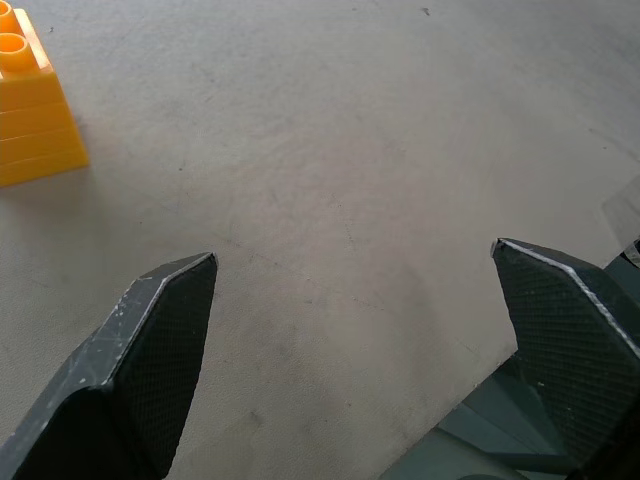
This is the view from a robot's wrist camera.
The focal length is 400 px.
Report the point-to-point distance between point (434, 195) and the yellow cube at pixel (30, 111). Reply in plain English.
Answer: Best guess: 0.141 m.
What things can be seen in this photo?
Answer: A yellow-orange studded toy block, a scuffed grey surface, two black gripper fingers, a dark grey-green object at the bottom right and something clear at the right edge.
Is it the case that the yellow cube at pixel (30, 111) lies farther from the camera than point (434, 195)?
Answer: no
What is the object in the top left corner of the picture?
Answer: It looks like a yellow-orange toy building block with round studs on top, partly cut off by the edge.
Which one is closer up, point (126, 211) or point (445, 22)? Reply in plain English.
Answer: That would be point (126, 211).
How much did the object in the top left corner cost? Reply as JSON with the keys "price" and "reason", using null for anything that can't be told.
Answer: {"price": null, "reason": "The photo doesn't show what it cost."}
